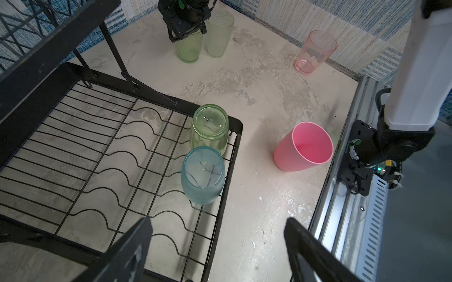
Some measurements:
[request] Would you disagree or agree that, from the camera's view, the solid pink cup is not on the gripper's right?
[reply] Disagree
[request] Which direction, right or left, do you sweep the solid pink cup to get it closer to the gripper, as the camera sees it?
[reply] Left
